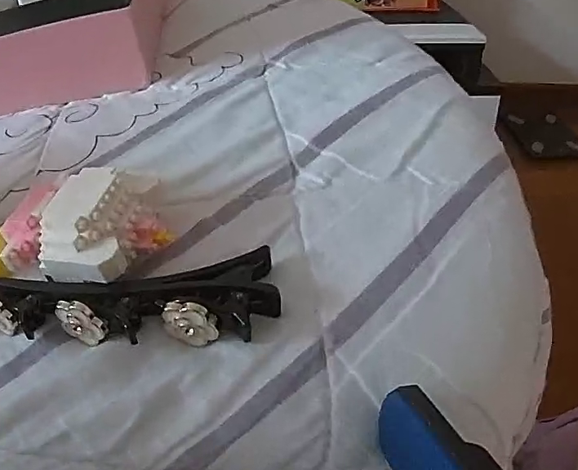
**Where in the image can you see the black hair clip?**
(135, 309)

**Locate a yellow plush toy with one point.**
no yellow plush toy in view

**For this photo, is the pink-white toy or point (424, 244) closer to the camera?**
the pink-white toy

